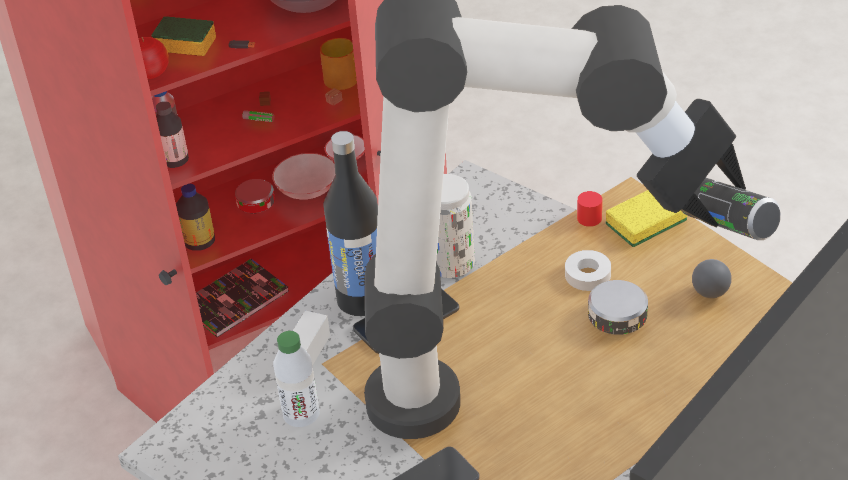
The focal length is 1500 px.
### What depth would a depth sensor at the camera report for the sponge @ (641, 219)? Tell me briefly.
2.28 metres from the camera.

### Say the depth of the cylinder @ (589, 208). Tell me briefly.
2.29 metres or so.

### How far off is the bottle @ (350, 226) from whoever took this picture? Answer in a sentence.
It's roughly 2.09 metres from the lens.

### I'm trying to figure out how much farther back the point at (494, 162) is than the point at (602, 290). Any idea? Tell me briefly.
1.61 metres behind.

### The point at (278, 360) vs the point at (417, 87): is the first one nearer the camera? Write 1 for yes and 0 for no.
0

